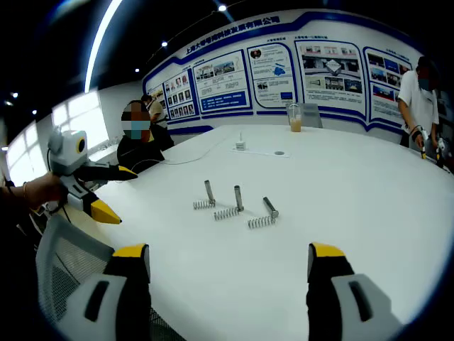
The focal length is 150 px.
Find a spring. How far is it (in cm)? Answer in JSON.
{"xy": [262, 222], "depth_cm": 27.2}
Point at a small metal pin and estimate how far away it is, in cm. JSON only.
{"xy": [240, 206], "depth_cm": 30.9}
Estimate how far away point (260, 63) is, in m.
1.767
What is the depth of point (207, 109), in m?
2.795
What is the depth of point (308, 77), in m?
1.506
